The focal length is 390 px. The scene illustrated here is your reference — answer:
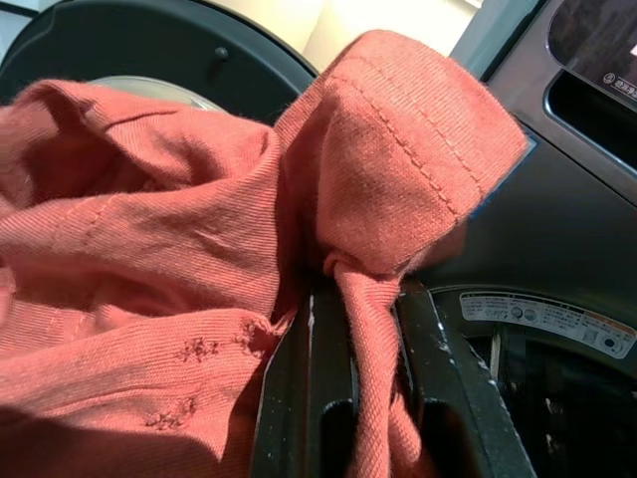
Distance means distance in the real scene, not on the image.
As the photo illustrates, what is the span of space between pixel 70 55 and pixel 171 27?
0.278ft

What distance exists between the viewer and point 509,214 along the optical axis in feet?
0.946

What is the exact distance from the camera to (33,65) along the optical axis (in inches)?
11.14

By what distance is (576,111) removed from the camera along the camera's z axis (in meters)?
0.251

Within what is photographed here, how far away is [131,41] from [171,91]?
0.039m

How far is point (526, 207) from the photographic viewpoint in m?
0.279

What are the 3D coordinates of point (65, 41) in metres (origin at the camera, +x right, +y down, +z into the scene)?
(-0.173, -0.141, 0.269)

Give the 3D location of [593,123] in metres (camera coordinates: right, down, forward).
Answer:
(0.179, -0.076, 0.245)

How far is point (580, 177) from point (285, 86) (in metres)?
0.203

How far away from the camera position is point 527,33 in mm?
263

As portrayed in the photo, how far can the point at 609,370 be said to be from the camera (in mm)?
260

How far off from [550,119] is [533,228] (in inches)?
2.98

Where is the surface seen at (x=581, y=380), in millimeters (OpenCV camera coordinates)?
(191, 99, 274)

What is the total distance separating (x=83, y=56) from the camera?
0.892 feet

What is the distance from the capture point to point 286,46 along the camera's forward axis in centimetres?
26.5

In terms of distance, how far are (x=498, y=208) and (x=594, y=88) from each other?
0.316 ft

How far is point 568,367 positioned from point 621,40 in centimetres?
21.8

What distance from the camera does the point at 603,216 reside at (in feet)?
0.807
